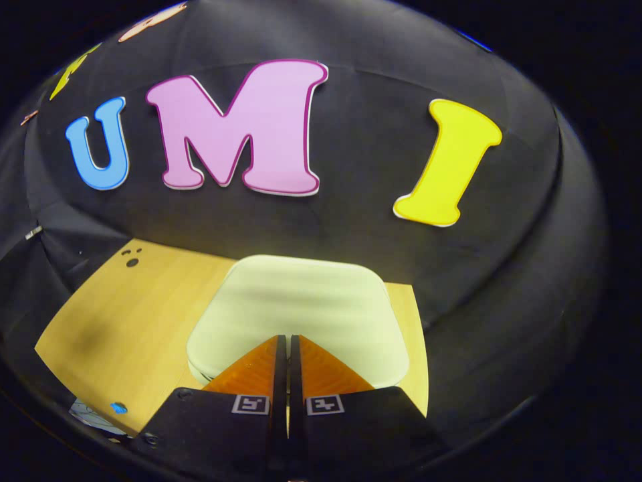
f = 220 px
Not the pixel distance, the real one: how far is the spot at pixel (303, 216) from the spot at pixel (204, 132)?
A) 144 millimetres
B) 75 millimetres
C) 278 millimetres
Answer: C) 278 millimetres
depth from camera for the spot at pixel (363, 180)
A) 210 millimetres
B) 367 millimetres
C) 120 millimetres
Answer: B) 367 millimetres
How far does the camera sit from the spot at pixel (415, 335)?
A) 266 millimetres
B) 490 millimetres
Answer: B) 490 millimetres
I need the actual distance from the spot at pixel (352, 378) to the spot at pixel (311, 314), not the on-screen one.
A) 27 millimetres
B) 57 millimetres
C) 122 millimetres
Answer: C) 122 millimetres
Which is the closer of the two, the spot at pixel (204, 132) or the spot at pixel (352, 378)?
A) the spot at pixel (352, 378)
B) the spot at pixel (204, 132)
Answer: A) the spot at pixel (352, 378)
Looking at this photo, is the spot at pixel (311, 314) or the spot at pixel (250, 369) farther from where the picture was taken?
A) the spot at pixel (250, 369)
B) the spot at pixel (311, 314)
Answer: B) the spot at pixel (311, 314)
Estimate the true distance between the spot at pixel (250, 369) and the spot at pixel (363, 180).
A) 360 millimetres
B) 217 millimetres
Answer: A) 360 millimetres
